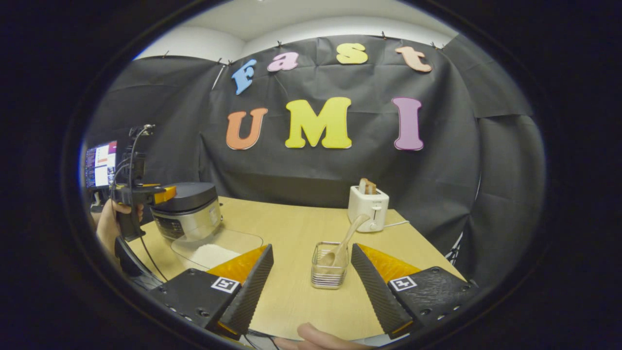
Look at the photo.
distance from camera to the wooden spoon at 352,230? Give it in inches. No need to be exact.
13 inches.
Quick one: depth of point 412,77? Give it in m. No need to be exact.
0.59 metres.
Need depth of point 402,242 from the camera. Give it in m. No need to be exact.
0.45 metres.
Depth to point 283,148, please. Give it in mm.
862 millimetres.
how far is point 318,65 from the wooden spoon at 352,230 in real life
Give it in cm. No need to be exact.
104 centimetres.
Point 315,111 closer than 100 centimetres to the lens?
Yes.
